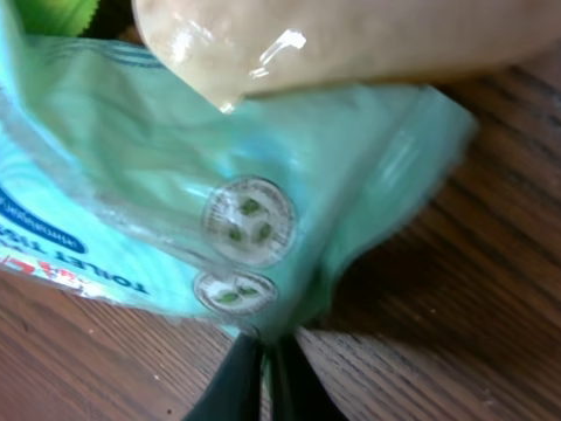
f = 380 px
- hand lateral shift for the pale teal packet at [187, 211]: left by 1.5 cm
